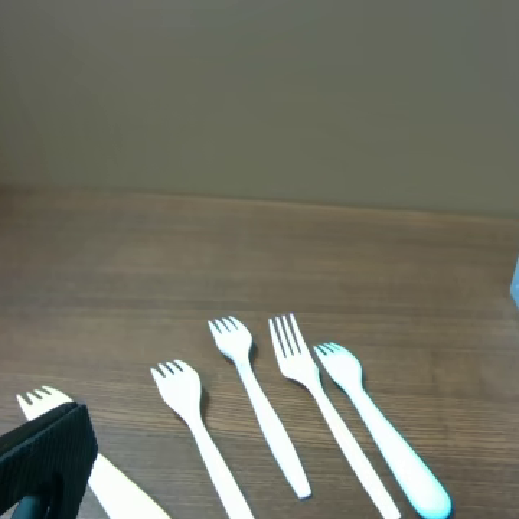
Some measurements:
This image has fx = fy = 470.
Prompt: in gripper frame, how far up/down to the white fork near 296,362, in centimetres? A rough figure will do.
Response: The up/down offset of the white fork near 296,362 from the tool axis, in the end effector's frame, is 15 cm down.

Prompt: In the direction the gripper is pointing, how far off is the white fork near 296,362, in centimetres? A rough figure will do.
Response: In the pointing direction, the distance still to close between the jaws and the white fork near 296,362 is 21 cm.

